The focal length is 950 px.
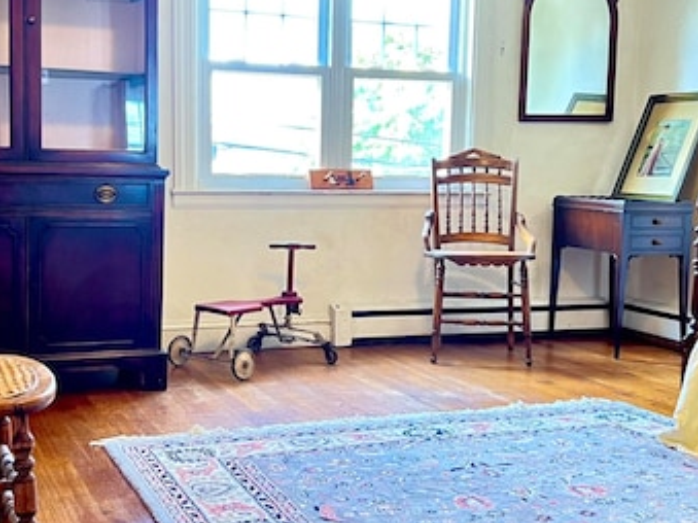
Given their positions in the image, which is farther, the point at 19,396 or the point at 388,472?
the point at 388,472

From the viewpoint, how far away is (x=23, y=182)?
139 inches

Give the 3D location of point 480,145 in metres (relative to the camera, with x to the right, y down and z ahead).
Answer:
(0.70, -0.62, 5.05)

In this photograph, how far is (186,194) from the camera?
4.48m

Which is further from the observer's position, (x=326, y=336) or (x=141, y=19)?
(x=326, y=336)

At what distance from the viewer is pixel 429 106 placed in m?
5.02

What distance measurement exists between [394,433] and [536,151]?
2445mm

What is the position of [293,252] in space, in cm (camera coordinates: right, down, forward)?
(-26, -4, 442)

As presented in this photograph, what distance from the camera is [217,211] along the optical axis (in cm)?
456

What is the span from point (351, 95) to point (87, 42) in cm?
147

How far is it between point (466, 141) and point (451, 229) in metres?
0.48

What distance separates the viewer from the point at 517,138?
202 inches

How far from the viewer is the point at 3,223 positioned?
3515mm

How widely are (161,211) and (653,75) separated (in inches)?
117

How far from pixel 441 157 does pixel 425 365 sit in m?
1.24

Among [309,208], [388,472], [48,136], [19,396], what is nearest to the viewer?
[19,396]

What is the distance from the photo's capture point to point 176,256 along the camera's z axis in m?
4.50

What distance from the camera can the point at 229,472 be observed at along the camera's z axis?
9.13 ft

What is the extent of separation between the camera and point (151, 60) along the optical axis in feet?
12.3

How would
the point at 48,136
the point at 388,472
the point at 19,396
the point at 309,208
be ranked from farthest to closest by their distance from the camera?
the point at 309,208 > the point at 48,136 > the point at 388,472 > the point at 19,396

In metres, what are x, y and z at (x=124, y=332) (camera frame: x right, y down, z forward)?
(-0.88, 0.28, 3.75)

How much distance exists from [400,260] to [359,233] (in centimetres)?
28

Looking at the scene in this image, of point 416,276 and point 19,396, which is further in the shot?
point 416,276
